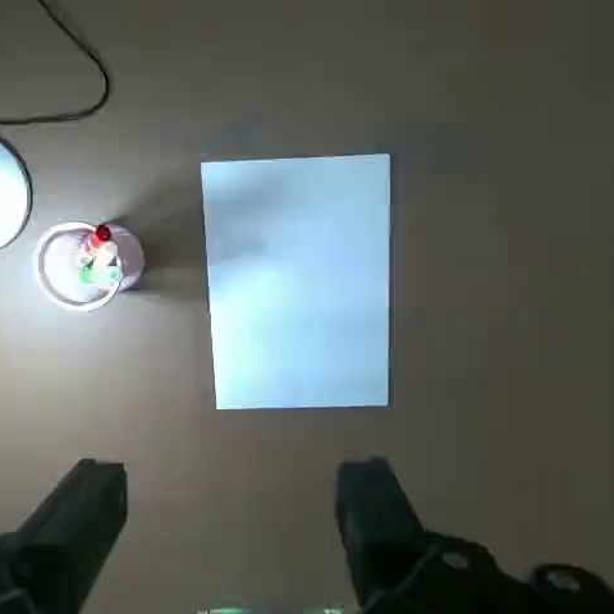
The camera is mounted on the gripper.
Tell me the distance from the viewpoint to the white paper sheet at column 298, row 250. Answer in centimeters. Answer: The depth is 57.4 cm.
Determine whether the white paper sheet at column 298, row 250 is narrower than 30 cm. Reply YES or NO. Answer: YES
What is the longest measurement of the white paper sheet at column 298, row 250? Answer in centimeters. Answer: About 29.5 cm, I think.
